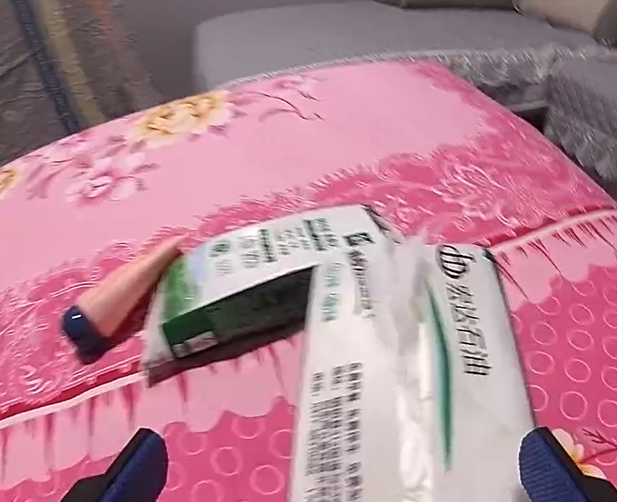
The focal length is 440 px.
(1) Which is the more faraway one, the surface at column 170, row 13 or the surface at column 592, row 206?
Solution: The surface at column 170, row 13.
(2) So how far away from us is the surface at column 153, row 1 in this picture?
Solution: Roughly 1524 mm.
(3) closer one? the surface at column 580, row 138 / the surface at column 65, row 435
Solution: The surface at column 65, row 435.
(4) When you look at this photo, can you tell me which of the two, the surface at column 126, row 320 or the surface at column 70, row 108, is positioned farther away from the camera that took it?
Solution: The surface at column 70, row 108.
